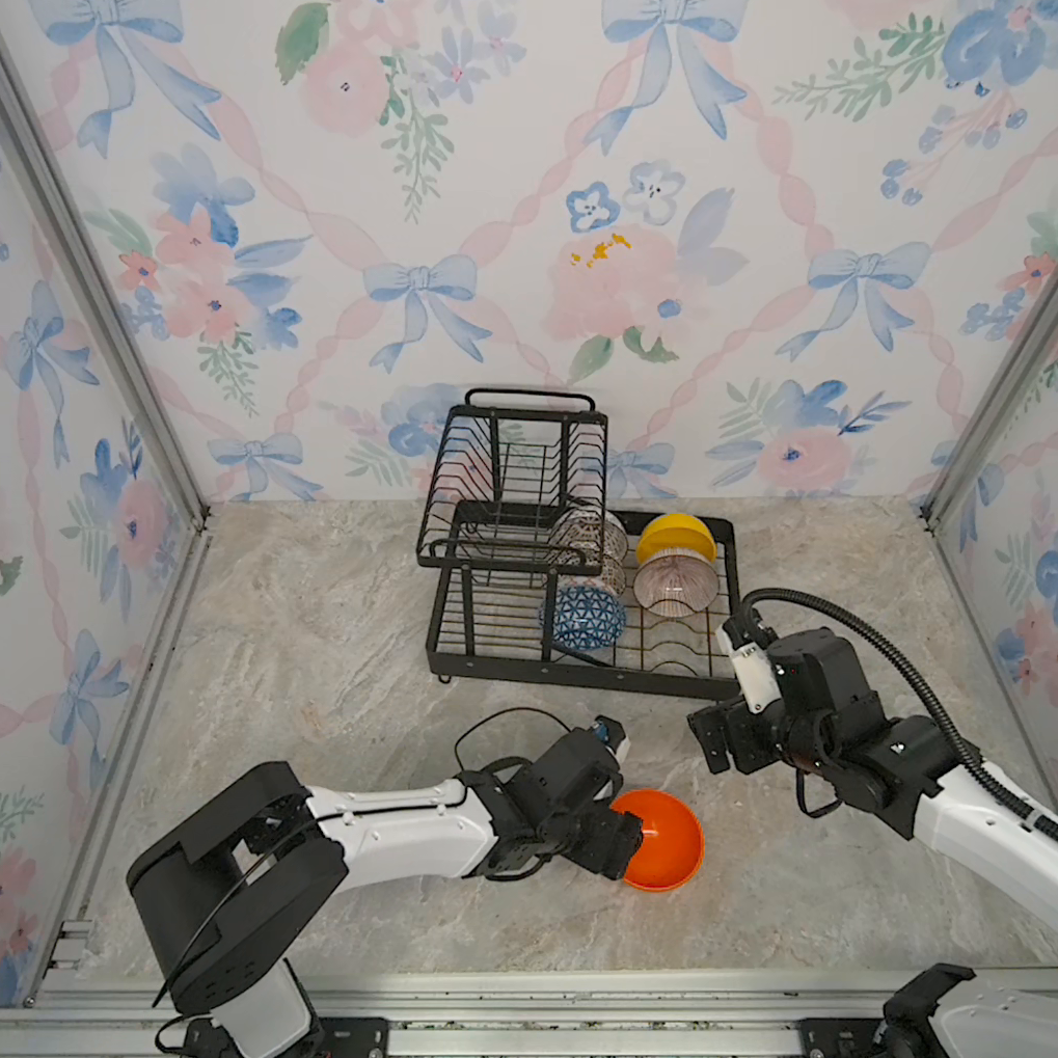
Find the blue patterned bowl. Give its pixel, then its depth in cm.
(589, 619), 105.7 cm
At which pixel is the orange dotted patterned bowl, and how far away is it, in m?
(601, 566), 0.843 m
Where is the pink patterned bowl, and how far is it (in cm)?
(676, 582), 109.8 cm
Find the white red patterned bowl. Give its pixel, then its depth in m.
(598, 544), 0.846 m
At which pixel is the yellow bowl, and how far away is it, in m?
(671, 531), 1.073 m
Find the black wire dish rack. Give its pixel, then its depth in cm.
(537, 580), 88.8 cm
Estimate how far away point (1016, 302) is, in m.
0.998
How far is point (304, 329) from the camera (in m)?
1.026
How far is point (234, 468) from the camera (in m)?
1.207
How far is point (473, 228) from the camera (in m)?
0.933
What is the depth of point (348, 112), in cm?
83.2
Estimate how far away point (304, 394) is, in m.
1.104
